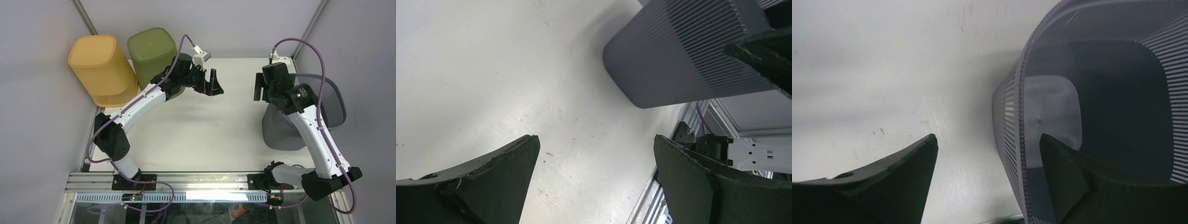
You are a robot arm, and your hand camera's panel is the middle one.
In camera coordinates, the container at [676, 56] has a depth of 33cm.
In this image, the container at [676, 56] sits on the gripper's right.
